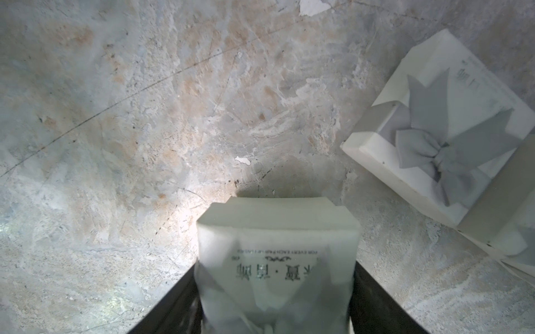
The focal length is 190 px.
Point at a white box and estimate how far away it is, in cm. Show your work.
Location: (274, 228)
Opposite edges: (195, 265), (354, 265)
Apparent span = 354 − 195 = 159 px
Real span ≈ 6.9 cm
Distance from the camera = focal length × real span / apparent span = 190 × 6.9 / 159 = 8.2 cm
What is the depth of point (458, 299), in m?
0.160
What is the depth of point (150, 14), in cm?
13.1
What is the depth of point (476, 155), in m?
0.107
